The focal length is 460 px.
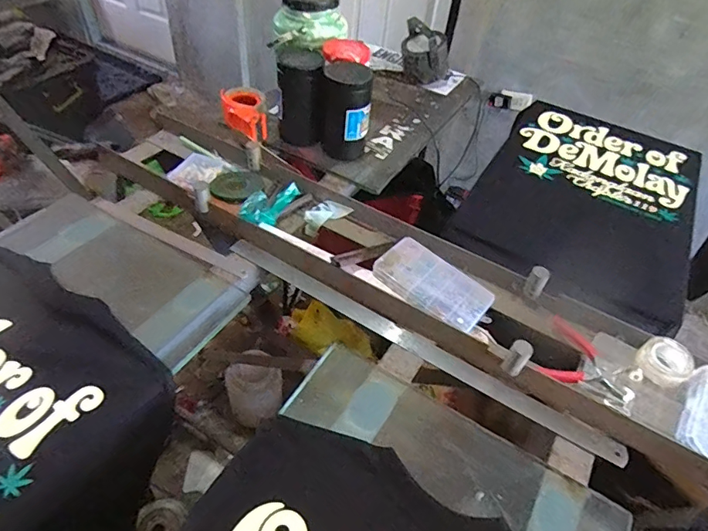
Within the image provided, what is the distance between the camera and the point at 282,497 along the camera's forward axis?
0.505 m

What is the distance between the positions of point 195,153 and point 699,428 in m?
0.918

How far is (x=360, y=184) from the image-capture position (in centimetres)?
94.5

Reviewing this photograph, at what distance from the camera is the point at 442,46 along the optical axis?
1202mm

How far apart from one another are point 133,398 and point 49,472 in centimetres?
11.1

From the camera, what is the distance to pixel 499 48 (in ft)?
6.265

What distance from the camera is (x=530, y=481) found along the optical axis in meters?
0.543

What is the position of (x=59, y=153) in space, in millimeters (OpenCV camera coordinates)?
(-1478, -561, 2325)

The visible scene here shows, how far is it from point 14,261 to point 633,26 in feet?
6.480

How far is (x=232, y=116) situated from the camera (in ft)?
3.334

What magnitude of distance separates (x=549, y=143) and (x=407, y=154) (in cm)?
36.1

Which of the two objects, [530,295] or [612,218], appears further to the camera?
[612,218]

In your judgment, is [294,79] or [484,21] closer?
[294,79]

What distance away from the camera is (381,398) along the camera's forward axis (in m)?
0.609

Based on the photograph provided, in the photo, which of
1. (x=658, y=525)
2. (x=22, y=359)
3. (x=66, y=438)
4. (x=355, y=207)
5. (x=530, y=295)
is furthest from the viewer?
(x=658, y=525)

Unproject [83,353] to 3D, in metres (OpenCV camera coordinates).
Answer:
(-0.355, 0.116, 0.608)

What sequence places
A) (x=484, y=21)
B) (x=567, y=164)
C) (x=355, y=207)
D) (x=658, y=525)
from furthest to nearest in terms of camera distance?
(x=484, y=21), (x=658, y=525), (x=567, y=164), (x=355, y=207)

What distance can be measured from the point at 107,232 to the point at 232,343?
83.7 centimetres

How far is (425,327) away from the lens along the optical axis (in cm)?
68.5

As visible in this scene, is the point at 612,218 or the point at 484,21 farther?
the point at 484,21

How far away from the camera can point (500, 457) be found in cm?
56.6

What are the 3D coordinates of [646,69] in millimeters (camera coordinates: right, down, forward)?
(1049, -702, 1658)

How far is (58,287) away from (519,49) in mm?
1873
